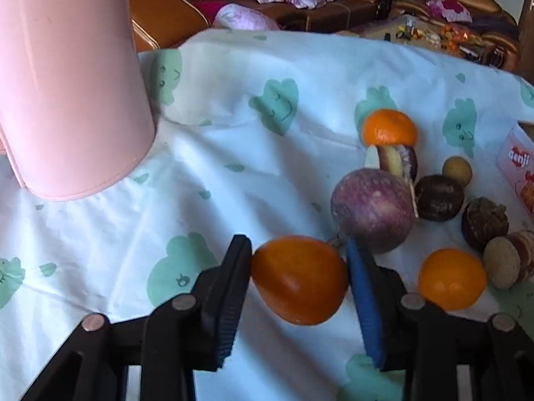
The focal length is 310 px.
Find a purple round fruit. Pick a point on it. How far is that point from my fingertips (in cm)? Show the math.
Where the fingertips would meet: at (297, 246), depth: about 13.1 cm
Purple round fruit: at (372, 211), depth: about 15.6 cm
Forward = object depth - fingertip depth = 15.6 - 13.1 = 2.5 cm
Right of the fingertips: about 3.9 cm
Down from the fingertips: about -1.1 cm
Total distance = sqrt(forward^2 + right^2 + down^2) = sqrt(2.5^2 + 3.9^2 + (-1.1)^2) = 4.8 cm
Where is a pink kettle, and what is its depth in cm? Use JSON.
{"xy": [49, 46], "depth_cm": 13.5}
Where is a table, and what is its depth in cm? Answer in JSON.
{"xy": [256, 102], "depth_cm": 27.3}
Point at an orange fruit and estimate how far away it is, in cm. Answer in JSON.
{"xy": [300, 287], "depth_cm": 10.4}
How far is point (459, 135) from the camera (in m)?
0.283
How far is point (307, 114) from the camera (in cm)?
27.5
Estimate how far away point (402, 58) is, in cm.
29.4
